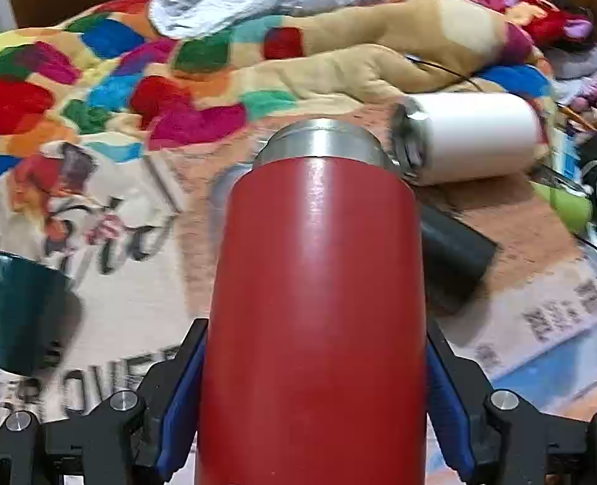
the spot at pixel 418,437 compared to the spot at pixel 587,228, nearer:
the spot at pixel 418,437
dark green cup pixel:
21,313
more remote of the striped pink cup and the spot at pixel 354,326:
striped pink cup not found
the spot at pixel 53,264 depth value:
31.4 centimeters
